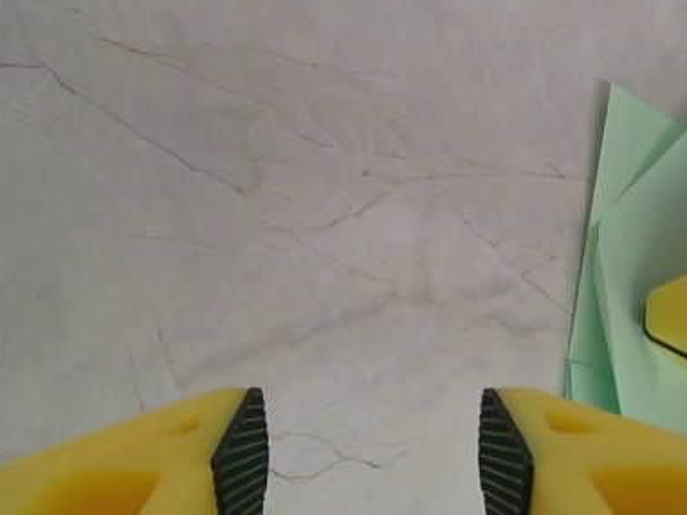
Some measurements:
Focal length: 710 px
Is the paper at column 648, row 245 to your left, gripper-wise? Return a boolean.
false
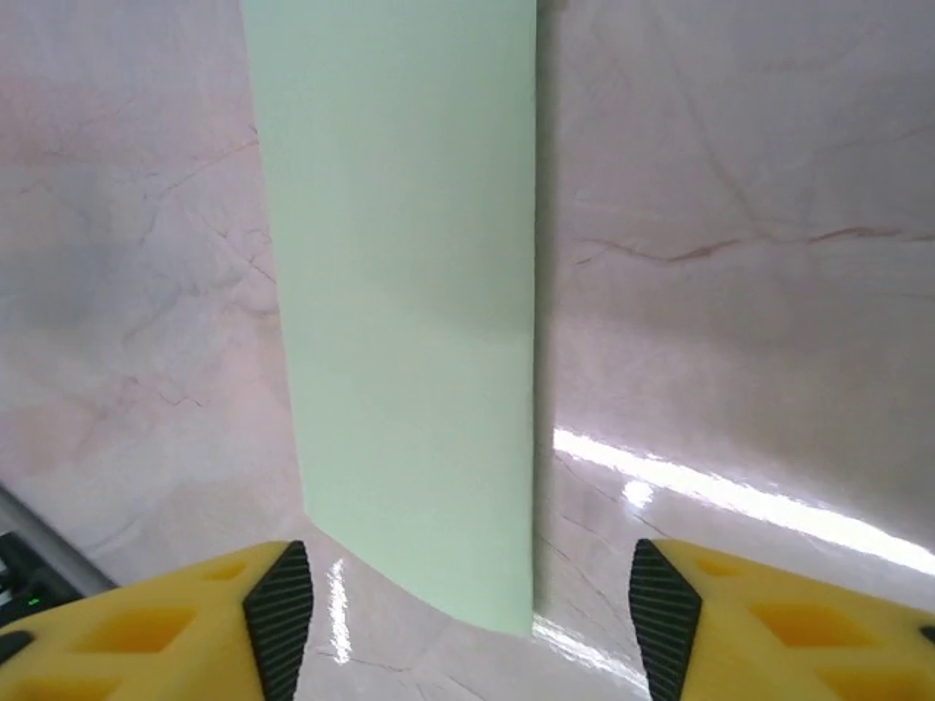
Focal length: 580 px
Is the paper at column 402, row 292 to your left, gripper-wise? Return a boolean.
true
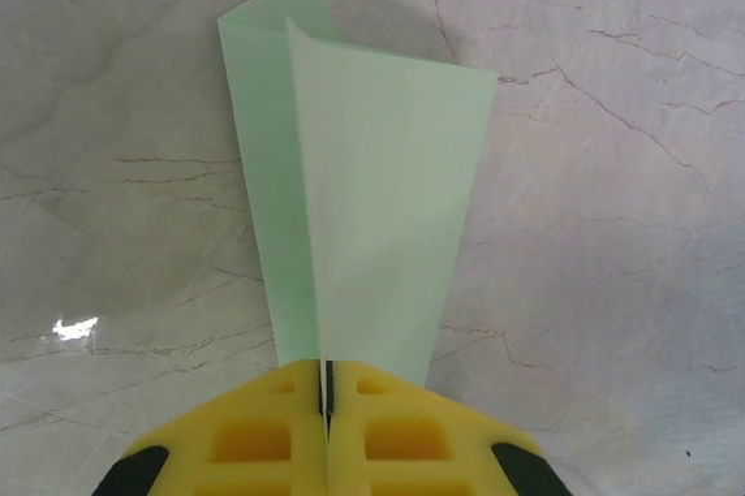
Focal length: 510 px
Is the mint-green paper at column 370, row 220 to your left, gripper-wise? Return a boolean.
false
